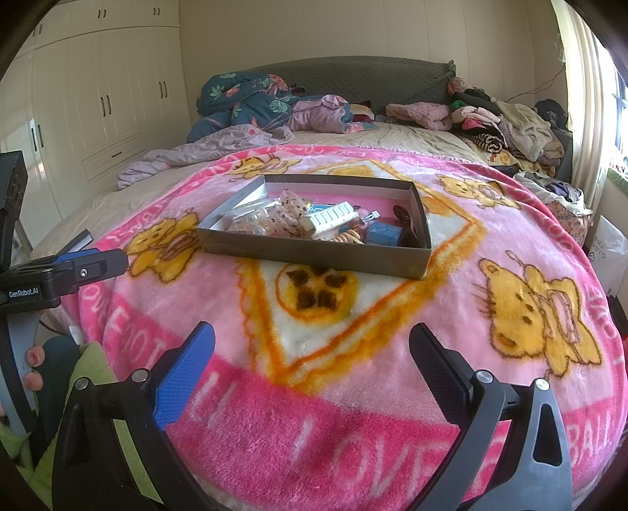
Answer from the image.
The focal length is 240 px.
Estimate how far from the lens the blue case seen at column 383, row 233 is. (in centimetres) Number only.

28.6

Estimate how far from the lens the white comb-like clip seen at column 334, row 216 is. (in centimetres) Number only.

29.1

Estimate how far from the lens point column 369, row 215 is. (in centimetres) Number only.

32.5

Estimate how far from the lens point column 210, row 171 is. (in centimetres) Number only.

66.1

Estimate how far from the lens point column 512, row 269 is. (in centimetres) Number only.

24.7

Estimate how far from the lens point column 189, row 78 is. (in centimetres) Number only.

204.8

